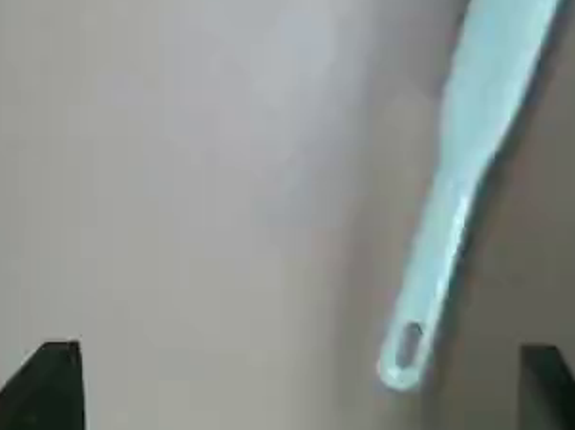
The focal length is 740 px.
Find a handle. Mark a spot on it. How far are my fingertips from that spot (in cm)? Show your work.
Where the fingertips would meet: at (306, 356), depth ≈ 15.6 cm
Handle: at (404, 362), depth ≈ 40.1 cm
Ahead = object depth - fingertip depth = 40.1 - 15.6 = 24.5 cm
Right of the fingertips ≈ 4.0 cm
Down from the fingertips ≈ 8.3 cm
Total distance = sqrt(ahead^2 + right^2 + down^2) = sqrt(24.5^2 + 4.0^2 + 8.3^2) = 26.2 cm
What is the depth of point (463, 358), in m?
0.492
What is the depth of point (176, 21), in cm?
44.1
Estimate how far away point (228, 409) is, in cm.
54.9
